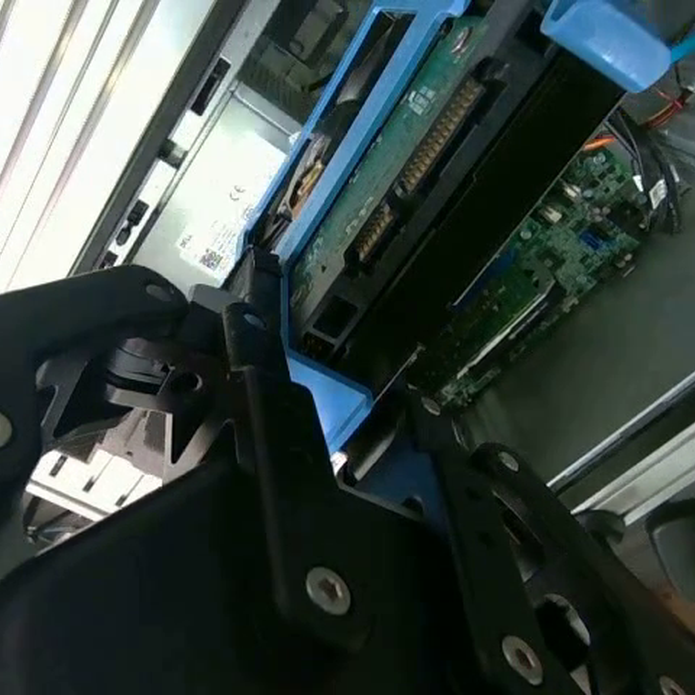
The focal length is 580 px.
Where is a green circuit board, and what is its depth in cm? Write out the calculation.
Position in the image: (420, 123)
Edge pixels: (293, 310), (485, 30)
Size in pixels = √((485 - 293)² + (310 - 30)²) = 340 px
Physical size ≈ 7.1 cm
Depth = focal length · physical size / size in pixels = 580 · 7.1 / 340 = 12.1 cm
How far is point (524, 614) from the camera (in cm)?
7.6
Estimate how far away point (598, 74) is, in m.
0.101
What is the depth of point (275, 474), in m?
0.077
